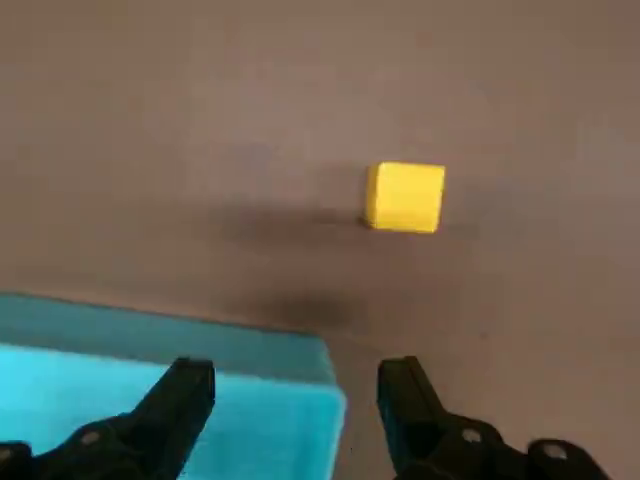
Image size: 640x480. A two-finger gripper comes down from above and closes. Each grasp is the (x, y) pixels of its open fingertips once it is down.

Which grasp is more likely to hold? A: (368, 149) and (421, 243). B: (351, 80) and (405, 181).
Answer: A

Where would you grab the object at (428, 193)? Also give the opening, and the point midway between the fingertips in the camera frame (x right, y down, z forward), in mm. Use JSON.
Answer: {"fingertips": [[353, 190], [443, 208]], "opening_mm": 75, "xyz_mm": [61, -36, 311]}

